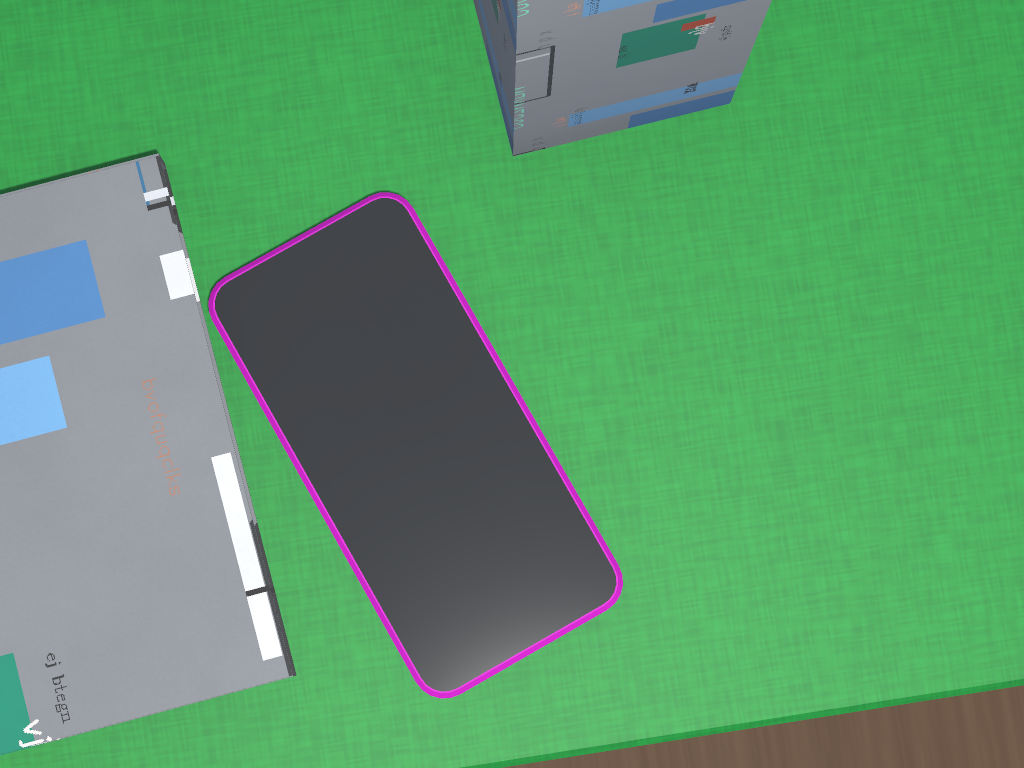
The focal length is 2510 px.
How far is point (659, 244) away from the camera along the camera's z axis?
759 millimetres

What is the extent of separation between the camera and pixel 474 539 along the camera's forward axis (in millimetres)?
740

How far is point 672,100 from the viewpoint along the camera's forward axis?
739 millimetres

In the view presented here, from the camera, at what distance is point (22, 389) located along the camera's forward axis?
0.74 meters

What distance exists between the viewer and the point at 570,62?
2.165 feet

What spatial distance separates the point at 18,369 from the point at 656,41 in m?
0.22

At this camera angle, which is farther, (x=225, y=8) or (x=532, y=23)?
(x=225, y=8)

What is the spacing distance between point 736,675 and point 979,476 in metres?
0.09

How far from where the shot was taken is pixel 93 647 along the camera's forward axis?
729 mm

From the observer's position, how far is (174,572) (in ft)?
2.40

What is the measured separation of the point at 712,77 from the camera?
721mm

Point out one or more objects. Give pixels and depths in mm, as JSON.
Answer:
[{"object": "phone", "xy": [415, 445], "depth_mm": 744}]

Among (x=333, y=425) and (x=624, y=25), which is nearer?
(x=624, y=25)

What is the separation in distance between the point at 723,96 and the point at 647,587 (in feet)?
0.49

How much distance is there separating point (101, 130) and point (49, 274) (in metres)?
0.05

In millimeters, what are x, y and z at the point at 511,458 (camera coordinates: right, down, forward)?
(0, 22, 743)

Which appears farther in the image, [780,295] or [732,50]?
[780,295]

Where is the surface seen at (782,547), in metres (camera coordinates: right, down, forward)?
(0.081, 0.049, 0.749)
